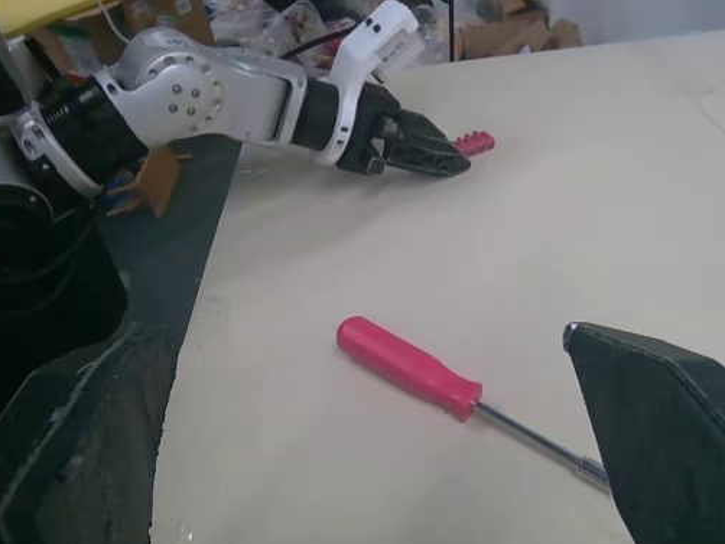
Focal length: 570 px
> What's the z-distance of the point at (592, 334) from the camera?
about 93mm
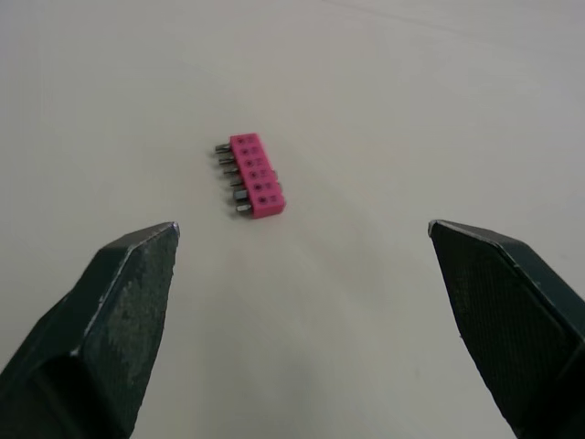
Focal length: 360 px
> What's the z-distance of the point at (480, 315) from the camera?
about 75mm
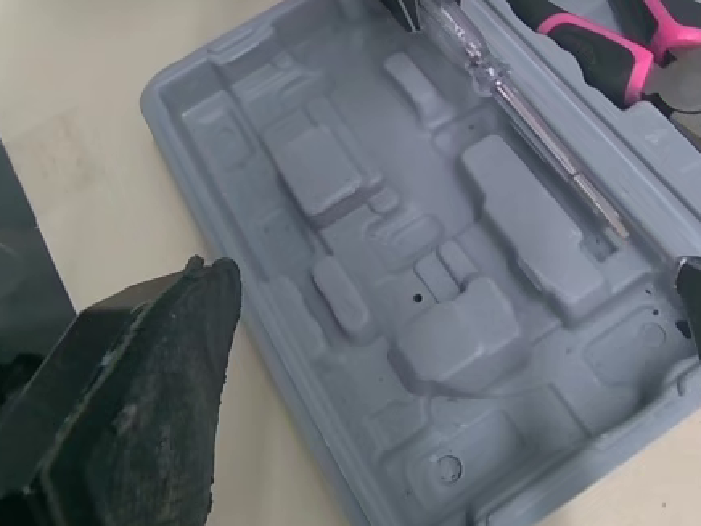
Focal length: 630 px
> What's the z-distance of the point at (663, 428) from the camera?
about 153mm
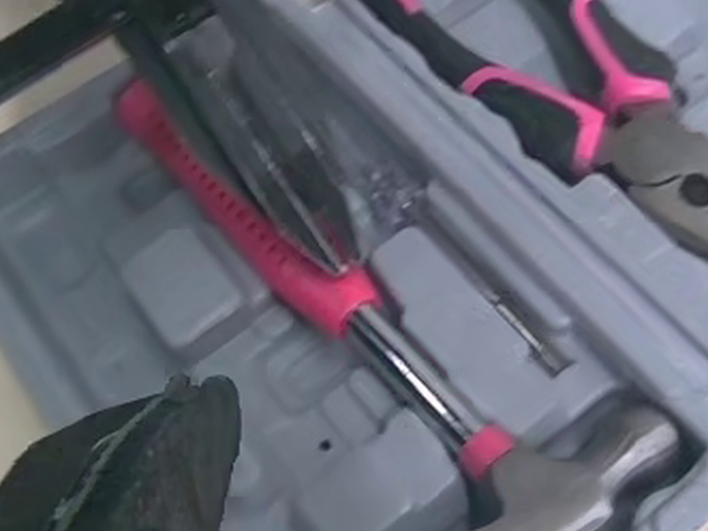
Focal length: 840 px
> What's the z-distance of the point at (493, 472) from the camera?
about 178mm
